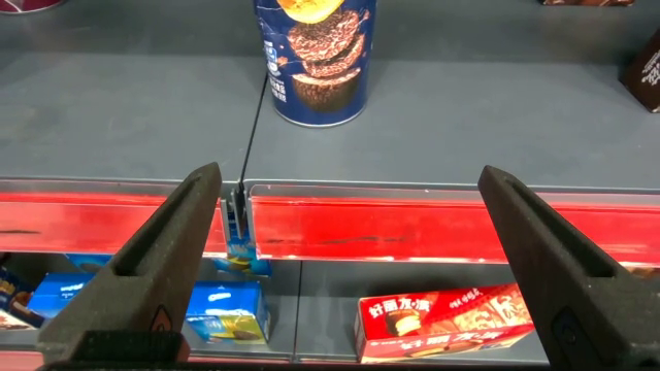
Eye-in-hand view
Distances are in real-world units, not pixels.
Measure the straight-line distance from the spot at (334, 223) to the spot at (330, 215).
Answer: 0.6cm
